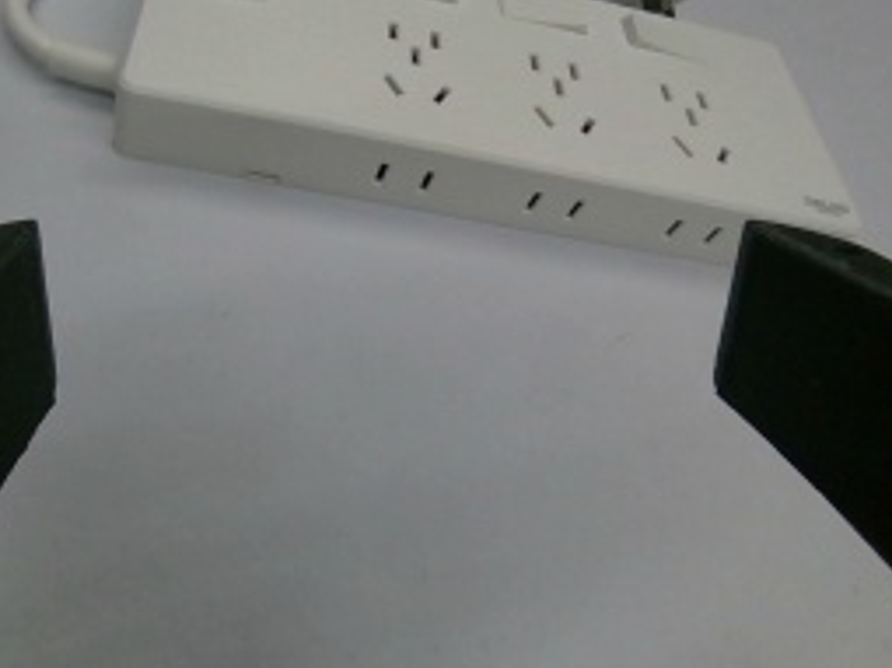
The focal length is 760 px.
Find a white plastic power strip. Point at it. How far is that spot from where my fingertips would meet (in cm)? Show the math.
Where the fingertips would meet: pixel (403, 262), depth ≈ 11.2 cm
White plastic power strip: pixel (355, 68), depth ≈ 20.7 cm
Ahead = object depth - fingertip depth = 20.7 - 11.2 = 9.5 cm
Right of the fingertips ≈ -0.5 cm
Down from the fingertips ≈ -5.1 cm
Distance = √(ahead² + right² + down²) = √(9.5² + (-0.5)² + (-5.1)²) = 10.8 cm
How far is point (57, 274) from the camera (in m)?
0.18
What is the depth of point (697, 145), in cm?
22.3
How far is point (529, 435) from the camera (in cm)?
18.2
